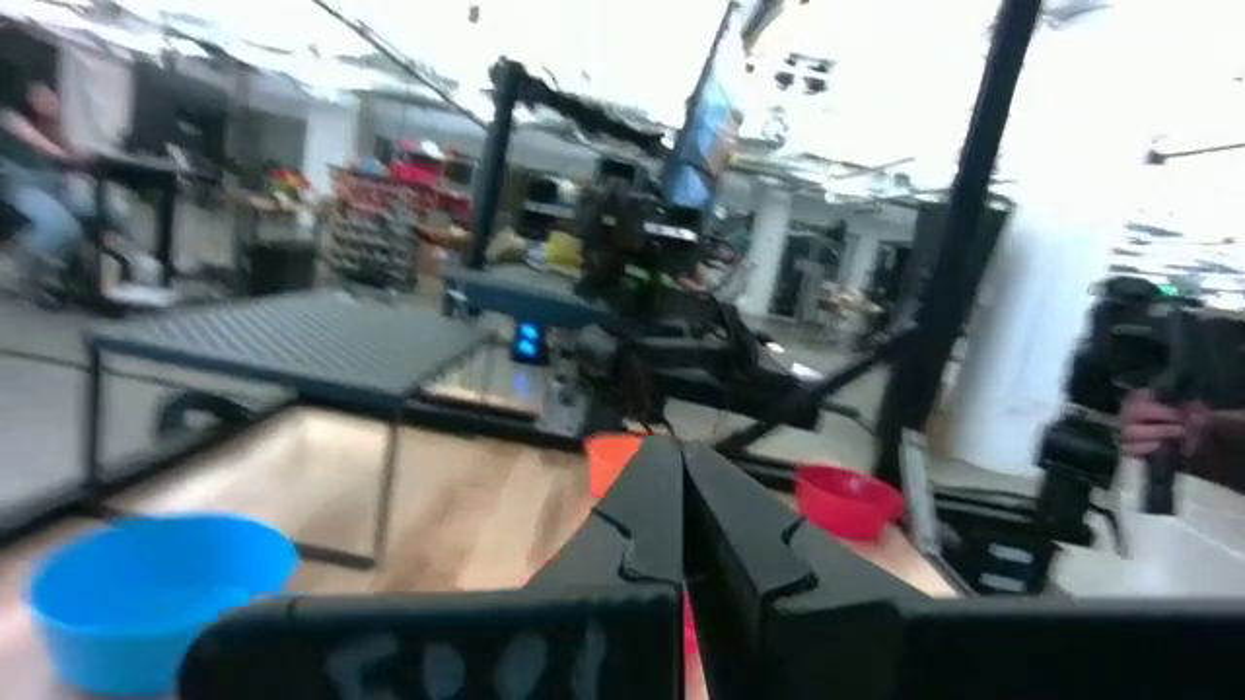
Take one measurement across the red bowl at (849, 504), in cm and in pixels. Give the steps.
Actual size ≈ 10.1 cm
Opposite edges: (796, 488), (893, 518)
Apparent size = sqrt((893 - 796)^2 + (518 - 488)^2) = 102 px
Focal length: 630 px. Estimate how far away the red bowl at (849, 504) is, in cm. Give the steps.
Depth = focal length * actual size / apparent size = 630 * 10.1 / 102 = 62.4 cm
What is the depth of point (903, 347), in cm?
72.5
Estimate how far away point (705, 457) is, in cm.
9.6
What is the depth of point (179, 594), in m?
0.360
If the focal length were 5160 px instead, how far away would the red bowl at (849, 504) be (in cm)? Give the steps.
Depth = focal length * actual size / apparent size = 5160 * 10.1 / 102 = 510.9 cm
